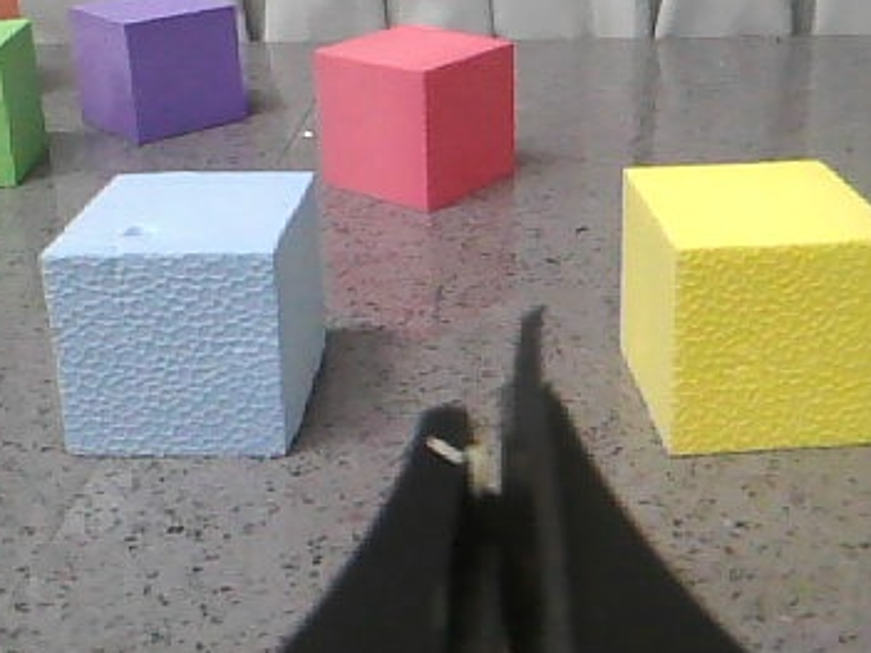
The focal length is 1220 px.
If the photo is rotated 180 degrees, on which side of the yellow cube @ (x=760, y=281) does the red cube @ (x=413, y=100) appear, right or left?
=> Right
If a background remover erased everything farther away than the nearer of the red cube @ (x=413, y=100) and the yellow cube @ (x=760, y=281), would the red cube @ (x=413, y=100) be erased?
=> Yes
Rotating the picture 90 degrees counterclockwise, which would sit farther right, the red cube @ (x=413, y=100) or the yellow cube @ (x=760, y=281)?
=> The yellow cube
To push the red cube @ (x=413, y=100) toward the yellow cube @ (x=760, y=281), which side of the red cube @ (x=413, y=100) does my hand go on, right or left, from the camera's view?
=> Left
